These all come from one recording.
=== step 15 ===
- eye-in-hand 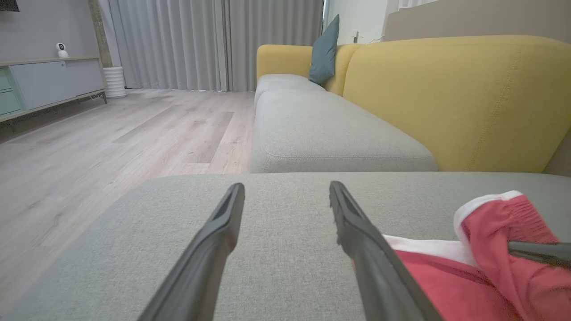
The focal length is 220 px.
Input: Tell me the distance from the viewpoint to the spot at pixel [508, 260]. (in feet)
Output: 0.5 ft
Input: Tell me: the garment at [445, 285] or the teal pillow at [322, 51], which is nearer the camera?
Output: The garment
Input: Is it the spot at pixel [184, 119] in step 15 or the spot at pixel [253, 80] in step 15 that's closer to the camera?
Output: The spot at pixel [184, 119] in step 15
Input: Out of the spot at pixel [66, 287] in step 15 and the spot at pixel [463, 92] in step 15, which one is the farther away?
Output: The spot at pixel [463, 92] in step 15
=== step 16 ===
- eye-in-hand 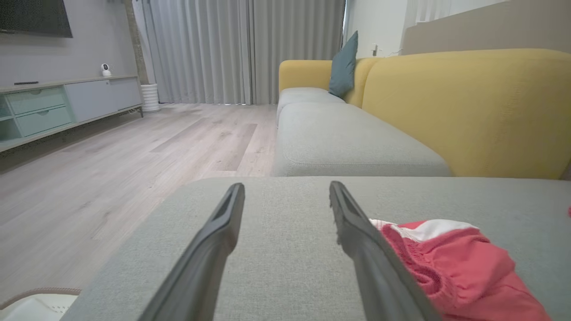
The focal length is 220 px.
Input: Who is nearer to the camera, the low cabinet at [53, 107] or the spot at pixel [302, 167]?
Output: The spot at pixel [302, 167]
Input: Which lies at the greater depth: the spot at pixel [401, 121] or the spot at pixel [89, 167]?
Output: The spot at pixel [89, 167]
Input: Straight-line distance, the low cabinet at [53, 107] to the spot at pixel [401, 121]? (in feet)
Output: 8.0 ft
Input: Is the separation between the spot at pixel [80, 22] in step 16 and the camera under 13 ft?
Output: Yes
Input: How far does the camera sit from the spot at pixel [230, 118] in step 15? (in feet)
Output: 6.9 ft
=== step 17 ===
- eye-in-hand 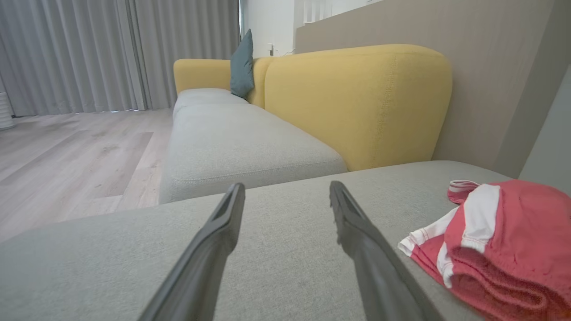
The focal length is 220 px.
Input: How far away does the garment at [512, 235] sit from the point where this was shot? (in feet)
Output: 0.7 ft
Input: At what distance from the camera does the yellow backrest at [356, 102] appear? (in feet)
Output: 2.3 ft
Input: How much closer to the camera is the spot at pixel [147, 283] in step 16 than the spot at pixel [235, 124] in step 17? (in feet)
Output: 2.2 ft
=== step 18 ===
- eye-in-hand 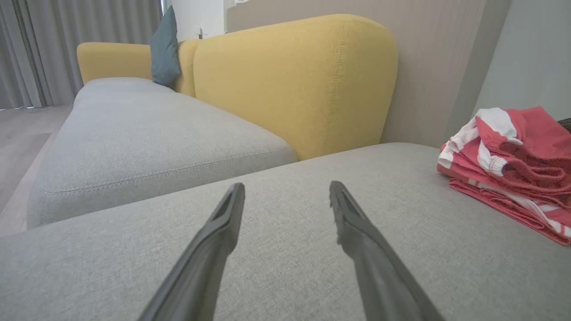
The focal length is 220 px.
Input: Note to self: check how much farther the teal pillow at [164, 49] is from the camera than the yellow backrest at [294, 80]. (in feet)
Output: 2.7 ft
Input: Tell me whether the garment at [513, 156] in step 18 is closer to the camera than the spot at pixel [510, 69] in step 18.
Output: Yes
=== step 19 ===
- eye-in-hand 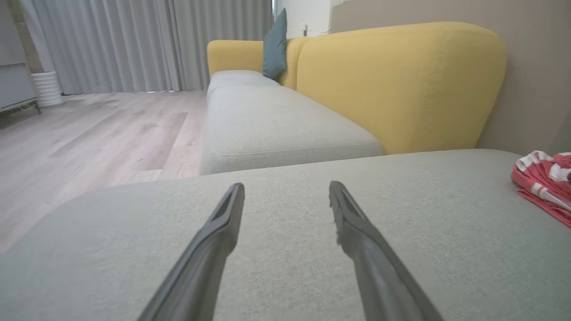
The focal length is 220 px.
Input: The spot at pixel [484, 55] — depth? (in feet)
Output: 1.8 ft
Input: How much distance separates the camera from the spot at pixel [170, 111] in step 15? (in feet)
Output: 7.3 ft
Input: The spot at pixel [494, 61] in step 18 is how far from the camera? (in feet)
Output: 2.1 ft
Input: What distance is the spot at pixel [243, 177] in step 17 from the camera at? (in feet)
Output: 1.9 ft
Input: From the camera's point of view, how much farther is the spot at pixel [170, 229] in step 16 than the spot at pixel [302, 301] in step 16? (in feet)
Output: 0.4 ft
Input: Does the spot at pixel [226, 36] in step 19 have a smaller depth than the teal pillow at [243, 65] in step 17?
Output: No
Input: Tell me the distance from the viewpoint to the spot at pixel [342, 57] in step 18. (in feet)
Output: 1.7 ft
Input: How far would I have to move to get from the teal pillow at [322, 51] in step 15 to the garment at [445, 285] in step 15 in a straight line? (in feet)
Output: 6.2 ft
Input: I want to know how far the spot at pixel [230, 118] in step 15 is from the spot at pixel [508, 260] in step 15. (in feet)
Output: 7.0 ft
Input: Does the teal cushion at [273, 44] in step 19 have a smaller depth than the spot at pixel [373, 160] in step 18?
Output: No
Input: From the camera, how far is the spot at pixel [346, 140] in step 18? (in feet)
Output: 2.1 ft
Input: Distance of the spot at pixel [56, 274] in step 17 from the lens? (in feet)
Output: 0.8 ft
